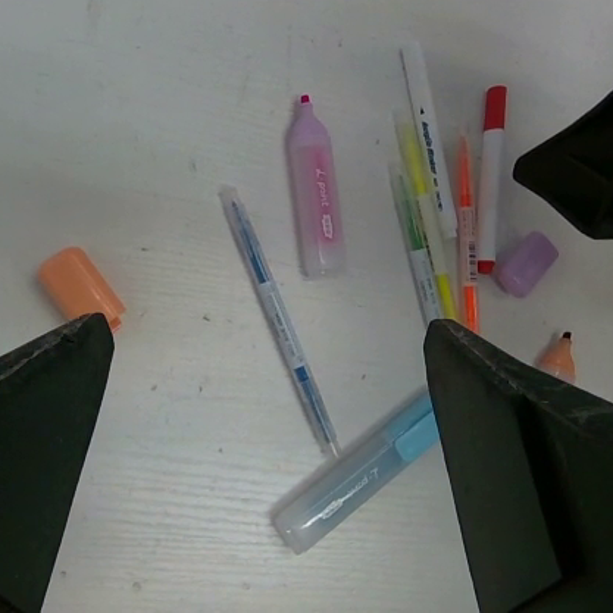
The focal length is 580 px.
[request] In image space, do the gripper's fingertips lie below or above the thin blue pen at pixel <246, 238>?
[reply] Below.
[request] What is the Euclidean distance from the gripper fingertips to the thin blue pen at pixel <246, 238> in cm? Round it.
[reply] 16 centimeters.
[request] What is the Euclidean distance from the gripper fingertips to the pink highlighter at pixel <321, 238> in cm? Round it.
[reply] 17 centimeters.
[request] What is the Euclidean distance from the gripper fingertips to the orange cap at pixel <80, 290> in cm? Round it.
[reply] 15 centimeters.
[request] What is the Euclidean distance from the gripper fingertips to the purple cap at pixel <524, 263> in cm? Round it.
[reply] 25 centimeters.
